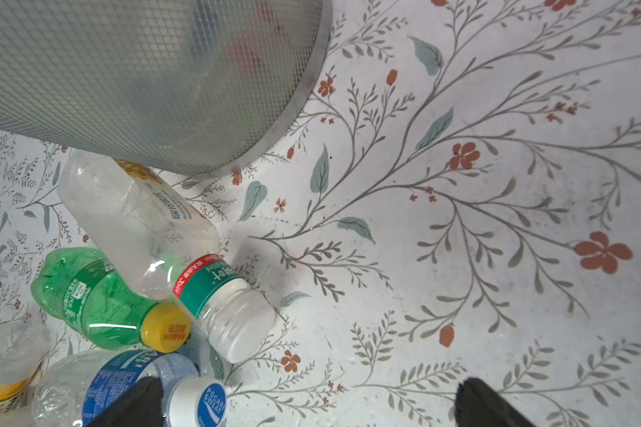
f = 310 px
If the hand sits mid-frame, which side of it, left or right, has less room to spare because of the bin at pixel 113,47?
left

To find the bin at pixel 113,47 in a copy of this photo rotated 180 degrees, should you look on the left or right?
right

Suppose the image is cut down the middle and the two halves trade places. Would the plastic bottles at pixel 132,219 then sit in the left-hand half?
no

